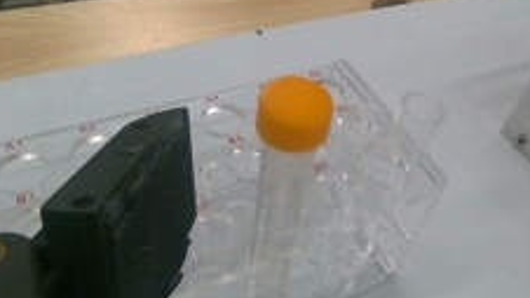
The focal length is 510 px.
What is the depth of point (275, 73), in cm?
33.6
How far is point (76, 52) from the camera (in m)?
0.348
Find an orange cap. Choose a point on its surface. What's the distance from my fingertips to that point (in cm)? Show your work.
Where the fingertips would meet: at (365, 142), depth ≈ 11.2 cm
Orange cap: at (294, 113), depth ≈ 13.5 cm
Forward = object depth - fingertip depth = 13.5 - 11.2 = 2.3 cm
Right of the fingertips ≈ -1.7 cm
Down from the fingertips ≈ -0.7 cm
Straight-line distance = sqrt(forward^2 + right^2 + down^2) = sqrt(2.3^2 + (-1.7)^2 + (-0.7)^2) = 2.9 cm
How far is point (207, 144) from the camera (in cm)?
19.1
